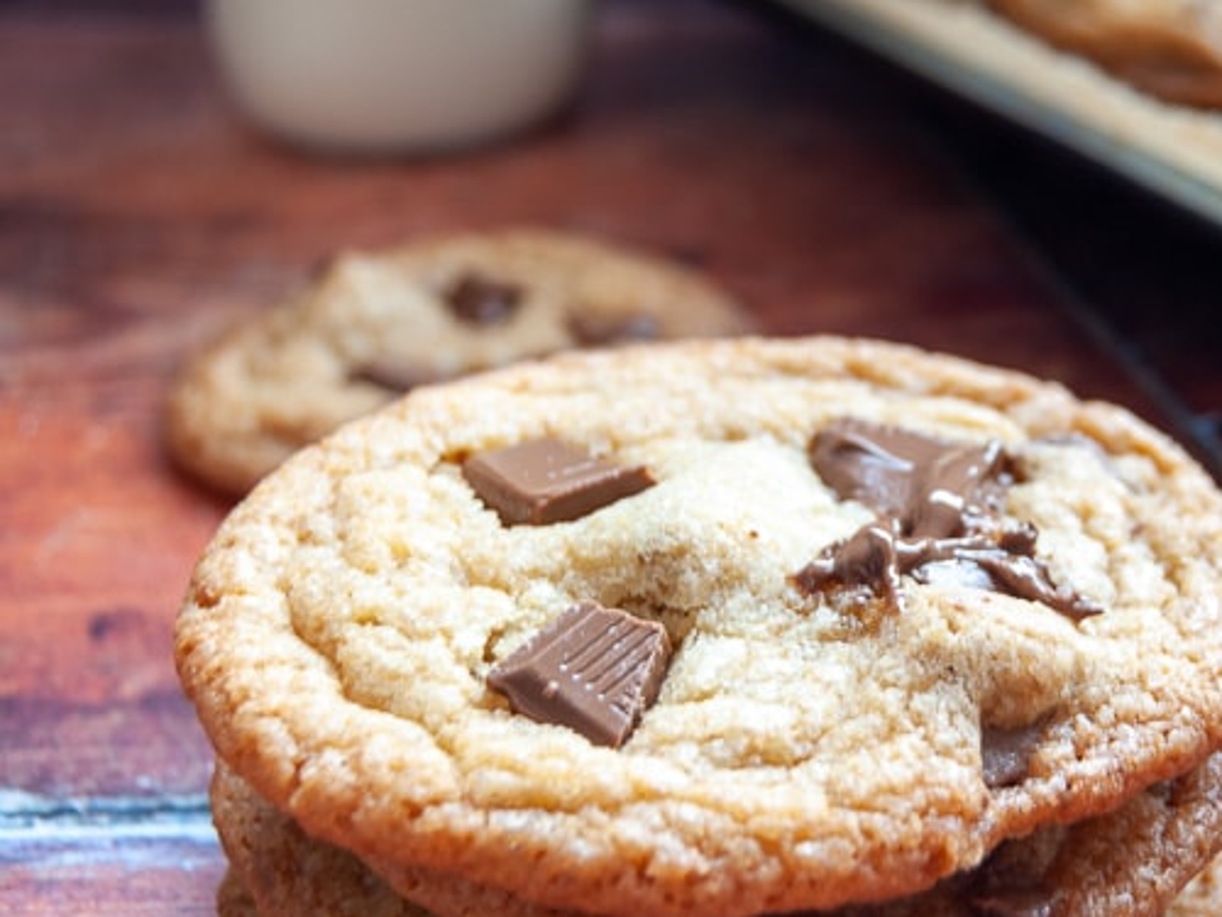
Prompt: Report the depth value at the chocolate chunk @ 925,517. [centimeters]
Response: 34.6cm.

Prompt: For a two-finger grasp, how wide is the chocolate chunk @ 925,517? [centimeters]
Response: 1.8cm.

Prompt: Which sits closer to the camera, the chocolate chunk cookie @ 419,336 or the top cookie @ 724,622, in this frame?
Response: The top cookie.

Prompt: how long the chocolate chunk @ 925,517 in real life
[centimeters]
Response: 3.3cm.

